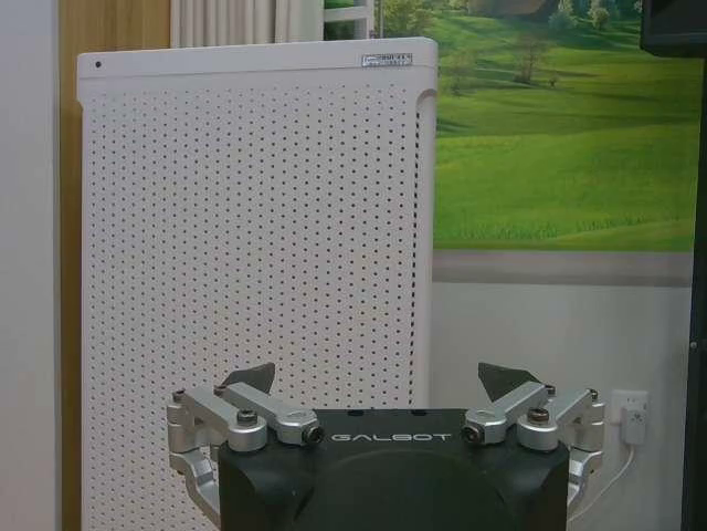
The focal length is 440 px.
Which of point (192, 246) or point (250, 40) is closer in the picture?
point (192, 246)

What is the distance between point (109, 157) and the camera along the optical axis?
66.9cm

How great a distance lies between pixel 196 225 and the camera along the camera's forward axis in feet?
2.141

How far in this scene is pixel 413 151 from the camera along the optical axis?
604 millimetres

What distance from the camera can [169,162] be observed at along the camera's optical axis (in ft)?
2.150

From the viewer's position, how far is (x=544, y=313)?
1.093 m

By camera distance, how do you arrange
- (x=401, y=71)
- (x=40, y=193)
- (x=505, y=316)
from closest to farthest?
(x=401, y=71)
(x=40, y=193)
(x=505, y=316)

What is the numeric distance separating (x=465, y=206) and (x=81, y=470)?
96.8 centimetres

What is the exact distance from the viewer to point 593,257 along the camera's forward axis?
1067mm

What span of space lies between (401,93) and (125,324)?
21.27 inches

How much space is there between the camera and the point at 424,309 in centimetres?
62.1

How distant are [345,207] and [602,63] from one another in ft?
2.810

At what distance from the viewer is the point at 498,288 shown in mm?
1108

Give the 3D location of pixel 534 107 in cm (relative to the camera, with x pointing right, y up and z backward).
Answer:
(44.8, 41.1, -107.5)

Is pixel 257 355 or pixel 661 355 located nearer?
pixel 257 355

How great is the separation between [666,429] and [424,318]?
85.3 centimetres

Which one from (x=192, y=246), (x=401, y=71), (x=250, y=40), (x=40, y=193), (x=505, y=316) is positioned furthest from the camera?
(x=505, y=316)

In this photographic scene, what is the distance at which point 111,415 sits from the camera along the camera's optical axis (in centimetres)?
68.3

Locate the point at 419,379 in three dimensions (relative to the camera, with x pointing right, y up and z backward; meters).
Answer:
(0.093, -0.153, -0.626)

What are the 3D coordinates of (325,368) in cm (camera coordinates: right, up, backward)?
(-4.2, -13.9, -63.2)

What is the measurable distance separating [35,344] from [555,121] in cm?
120.1

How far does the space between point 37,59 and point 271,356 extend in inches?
25.11

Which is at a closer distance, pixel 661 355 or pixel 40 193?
pixel 40 193
